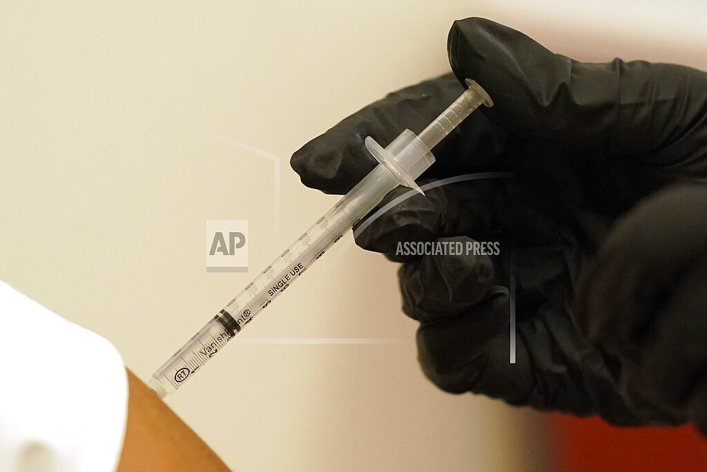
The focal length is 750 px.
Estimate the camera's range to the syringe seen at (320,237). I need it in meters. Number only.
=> 0.183
